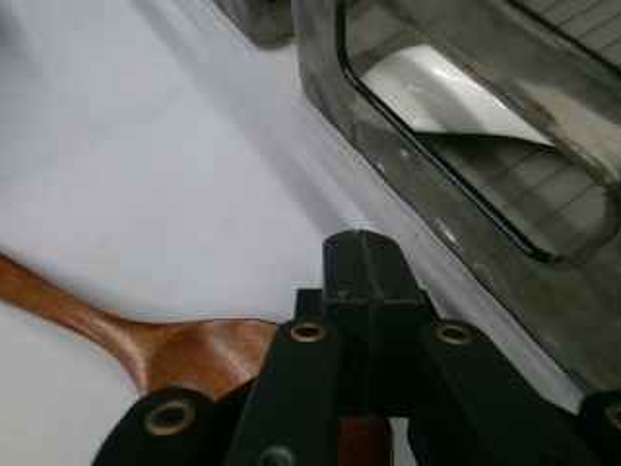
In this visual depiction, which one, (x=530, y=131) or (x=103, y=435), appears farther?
(x=530, y=131)

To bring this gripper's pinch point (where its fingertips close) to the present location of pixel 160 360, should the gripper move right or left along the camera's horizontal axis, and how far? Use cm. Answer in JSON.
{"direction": "left", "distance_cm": 4.5}

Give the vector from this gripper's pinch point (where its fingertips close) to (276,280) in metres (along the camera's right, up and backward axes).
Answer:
(-0.020, -0.008, -0.019)

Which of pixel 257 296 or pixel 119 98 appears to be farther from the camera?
pixel 119 98

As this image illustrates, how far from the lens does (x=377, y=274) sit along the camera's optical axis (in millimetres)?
82

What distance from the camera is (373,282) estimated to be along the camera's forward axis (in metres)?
0.080

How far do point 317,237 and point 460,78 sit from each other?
0.240 feet

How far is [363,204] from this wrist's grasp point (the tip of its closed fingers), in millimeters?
34

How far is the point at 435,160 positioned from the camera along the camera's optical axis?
0.110 m

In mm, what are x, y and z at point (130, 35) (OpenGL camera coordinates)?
(-84, 92, -197)

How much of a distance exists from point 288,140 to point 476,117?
0.216ft

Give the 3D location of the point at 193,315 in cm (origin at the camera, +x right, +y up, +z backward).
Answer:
(-3.6, -2.5, -12.8)

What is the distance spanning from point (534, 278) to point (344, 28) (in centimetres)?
8.2

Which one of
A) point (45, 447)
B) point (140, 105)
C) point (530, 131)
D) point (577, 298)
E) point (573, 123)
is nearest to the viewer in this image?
point (573, 123)

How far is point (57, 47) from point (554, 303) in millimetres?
228

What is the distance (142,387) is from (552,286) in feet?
0.329

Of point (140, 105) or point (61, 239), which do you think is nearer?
point (61, 239)

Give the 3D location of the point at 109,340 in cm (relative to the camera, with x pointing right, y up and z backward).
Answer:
(-5.9, -3.1, -12.3)

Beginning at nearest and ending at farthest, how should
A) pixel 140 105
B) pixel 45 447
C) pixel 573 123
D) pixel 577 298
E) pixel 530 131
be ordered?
pixel 573 123 < pixel 577 298 < pixel 45 447 < pixel 530 131 < pixel 140 105

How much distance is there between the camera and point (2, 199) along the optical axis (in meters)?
0.158

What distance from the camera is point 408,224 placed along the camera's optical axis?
13.7cm

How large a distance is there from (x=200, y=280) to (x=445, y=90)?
0.102 meters

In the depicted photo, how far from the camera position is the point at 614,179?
6.7cm

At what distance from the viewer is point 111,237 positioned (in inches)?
5.69

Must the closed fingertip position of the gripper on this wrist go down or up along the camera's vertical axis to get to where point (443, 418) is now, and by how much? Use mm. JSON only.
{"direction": "down", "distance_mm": 20}

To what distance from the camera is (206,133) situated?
0.536 feet

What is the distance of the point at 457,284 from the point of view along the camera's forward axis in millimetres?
125
